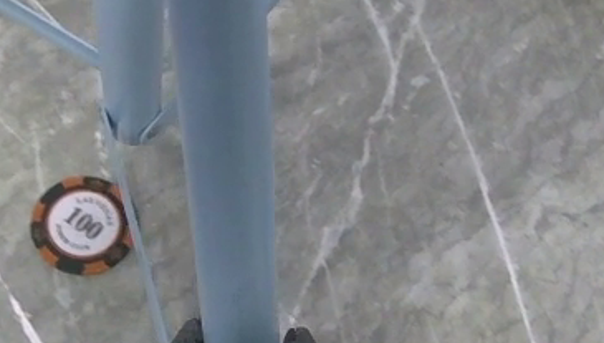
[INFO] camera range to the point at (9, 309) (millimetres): 256
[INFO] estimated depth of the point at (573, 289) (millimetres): 307
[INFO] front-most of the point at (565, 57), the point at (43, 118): point at (43, 118)
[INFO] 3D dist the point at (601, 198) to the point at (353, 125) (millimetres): 119
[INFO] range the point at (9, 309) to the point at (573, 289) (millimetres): 230
